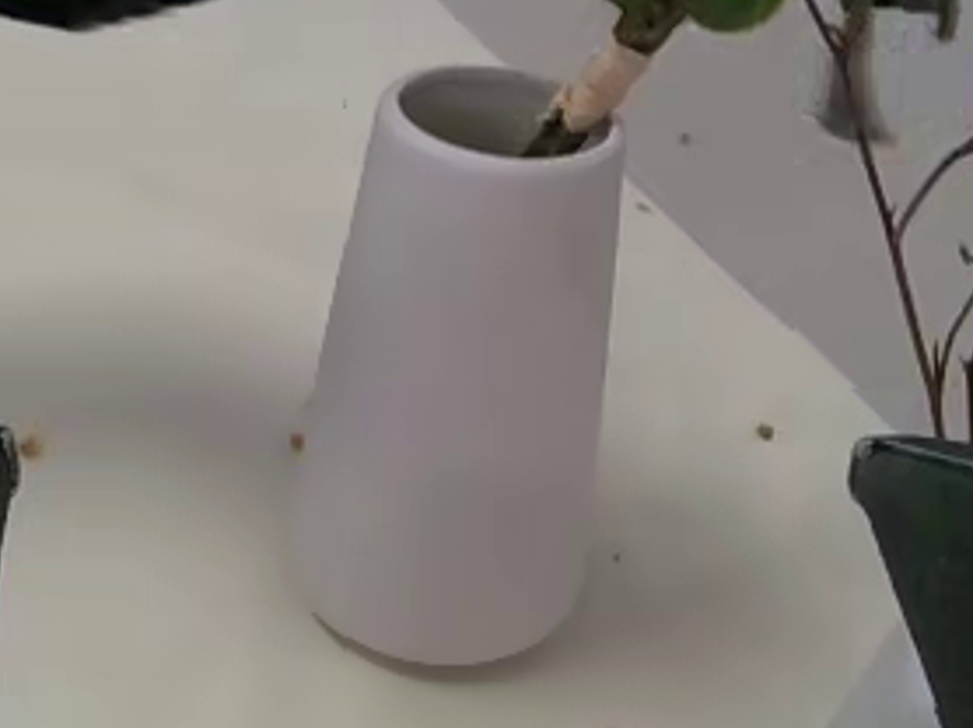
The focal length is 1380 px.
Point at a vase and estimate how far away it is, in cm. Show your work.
Location: (442, 481)
Edge pixels: (416, 663), (514, 76)
Apparent size = √((514 − 416)² + (663 − 76)²) = 595 px
Real size ≈ 14.5 cm
Distance from the camera = focal length × real size / apparent size = 1380 × 14.5 / 595 = 33.6 cm
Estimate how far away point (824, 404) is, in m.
0.468
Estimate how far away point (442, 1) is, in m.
0.756
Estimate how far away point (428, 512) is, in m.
0.326
